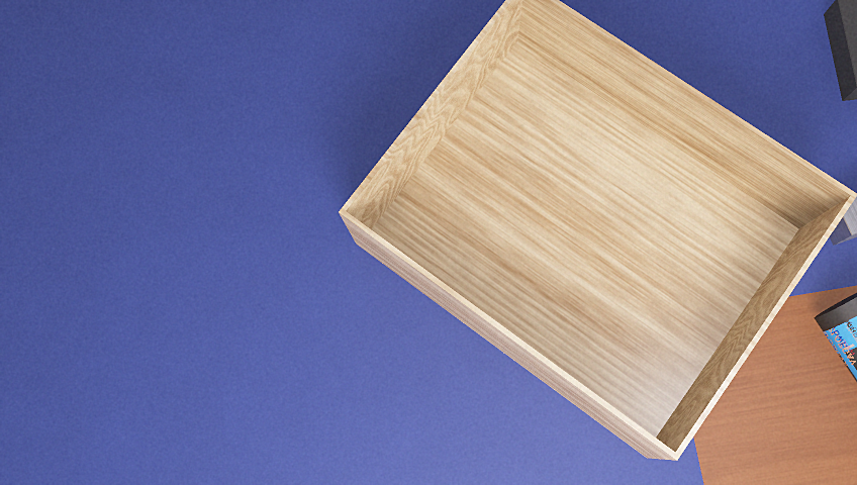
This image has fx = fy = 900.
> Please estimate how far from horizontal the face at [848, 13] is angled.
About 0°
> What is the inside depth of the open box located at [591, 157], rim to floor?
About 13 centimetres
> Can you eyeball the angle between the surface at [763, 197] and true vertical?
About 1°
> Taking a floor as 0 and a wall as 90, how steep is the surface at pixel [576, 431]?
About 0°
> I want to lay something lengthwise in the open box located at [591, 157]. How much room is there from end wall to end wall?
About 35 centimetres
